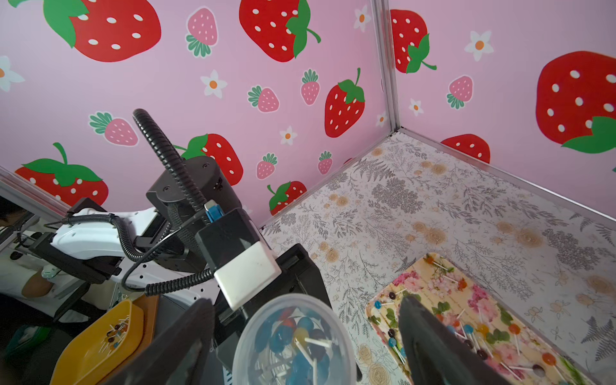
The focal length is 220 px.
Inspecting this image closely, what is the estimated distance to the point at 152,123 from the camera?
152 mm

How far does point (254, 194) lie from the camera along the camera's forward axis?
0.788 metres

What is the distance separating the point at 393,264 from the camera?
21.02 inches

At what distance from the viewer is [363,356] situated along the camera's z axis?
1.443 feet

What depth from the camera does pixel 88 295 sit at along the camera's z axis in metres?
1.138

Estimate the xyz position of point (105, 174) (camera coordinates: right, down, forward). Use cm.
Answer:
(-52.6, -3.6, 56.8)

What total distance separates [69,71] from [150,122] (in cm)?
52.3

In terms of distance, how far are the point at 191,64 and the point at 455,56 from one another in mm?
661

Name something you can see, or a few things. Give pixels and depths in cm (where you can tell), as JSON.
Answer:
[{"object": "candies", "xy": [466, 330], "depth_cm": 40.0}, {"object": "filled jar", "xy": [293, 337]}]

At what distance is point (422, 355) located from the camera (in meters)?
0.079

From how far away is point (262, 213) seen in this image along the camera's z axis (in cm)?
84.3

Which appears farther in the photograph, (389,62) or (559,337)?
(389,62)

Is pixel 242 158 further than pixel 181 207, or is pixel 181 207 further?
pixel 242 158

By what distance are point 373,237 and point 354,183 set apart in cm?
21.6

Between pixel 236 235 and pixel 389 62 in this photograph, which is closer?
pixel 236 235

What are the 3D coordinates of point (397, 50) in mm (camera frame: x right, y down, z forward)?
(300, -415, 692)

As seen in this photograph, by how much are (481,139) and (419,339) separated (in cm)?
71.5

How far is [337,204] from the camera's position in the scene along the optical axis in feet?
2.386
